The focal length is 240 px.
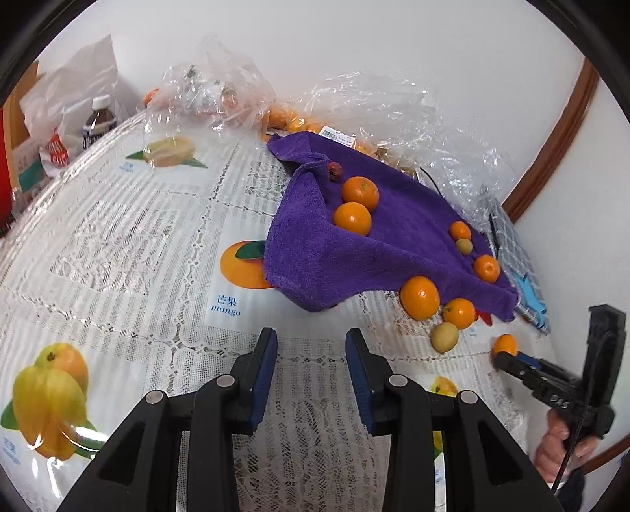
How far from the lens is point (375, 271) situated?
172 mm

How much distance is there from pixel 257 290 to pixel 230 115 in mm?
233

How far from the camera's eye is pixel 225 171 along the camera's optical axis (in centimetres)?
21.4

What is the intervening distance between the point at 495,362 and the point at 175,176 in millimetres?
367

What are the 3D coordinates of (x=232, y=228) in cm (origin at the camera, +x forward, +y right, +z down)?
(16.8, -5.7, -3.3)

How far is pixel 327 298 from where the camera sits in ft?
0.510

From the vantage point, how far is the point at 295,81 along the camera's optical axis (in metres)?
0.344

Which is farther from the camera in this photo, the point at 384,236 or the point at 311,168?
the point at 384,236

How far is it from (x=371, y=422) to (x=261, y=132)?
1.186 feet

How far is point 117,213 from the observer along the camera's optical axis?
0.131 metres

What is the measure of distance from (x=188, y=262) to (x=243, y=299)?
0.139 ft

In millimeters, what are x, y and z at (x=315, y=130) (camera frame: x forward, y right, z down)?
(349, 8, -234)

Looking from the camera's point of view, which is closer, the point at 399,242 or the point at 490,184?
the point at 399,242

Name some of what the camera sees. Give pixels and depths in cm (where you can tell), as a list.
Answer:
- towel [354,240]: 15.5 cm
- tablecloth [117,220]: 12.8 cm
- bottle [98,117]

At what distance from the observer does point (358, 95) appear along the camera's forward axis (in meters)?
0.344

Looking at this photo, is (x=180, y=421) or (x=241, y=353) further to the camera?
(x=241, y=353)

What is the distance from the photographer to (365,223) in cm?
19.6

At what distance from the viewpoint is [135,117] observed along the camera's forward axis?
0.223 m
